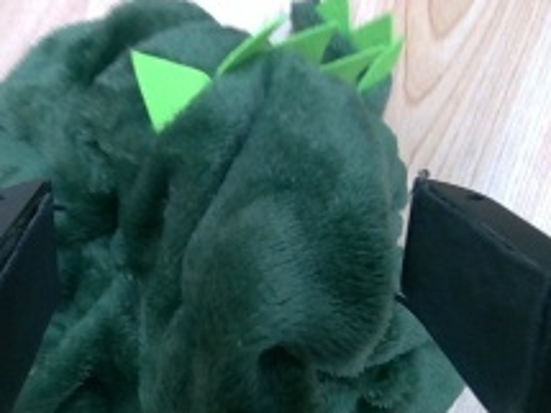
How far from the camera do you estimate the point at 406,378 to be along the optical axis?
0.153m

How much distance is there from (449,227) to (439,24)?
5.76 inches

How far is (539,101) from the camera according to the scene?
0.712 ft

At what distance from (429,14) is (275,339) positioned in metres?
0.173

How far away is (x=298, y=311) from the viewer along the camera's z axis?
0.082 metres

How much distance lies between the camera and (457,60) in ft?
0.708

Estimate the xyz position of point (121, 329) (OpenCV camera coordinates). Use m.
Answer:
(-0.038, 0.030, 0.134)

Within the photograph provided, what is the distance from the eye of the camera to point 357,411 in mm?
163

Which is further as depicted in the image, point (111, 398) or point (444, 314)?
point (111, 398)

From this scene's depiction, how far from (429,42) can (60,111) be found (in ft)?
0.458

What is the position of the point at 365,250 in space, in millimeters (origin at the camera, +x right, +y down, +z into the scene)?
(13, 6, 85)

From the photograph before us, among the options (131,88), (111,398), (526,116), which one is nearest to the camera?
(131,88)

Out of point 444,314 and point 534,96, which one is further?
point 534,96

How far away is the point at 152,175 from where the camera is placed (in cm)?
12.6

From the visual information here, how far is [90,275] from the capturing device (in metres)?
0.145

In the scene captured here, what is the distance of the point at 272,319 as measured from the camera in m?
0.080

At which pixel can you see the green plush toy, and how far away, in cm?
[231, 262], 8.6 cm

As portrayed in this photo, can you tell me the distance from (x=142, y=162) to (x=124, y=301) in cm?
3.5
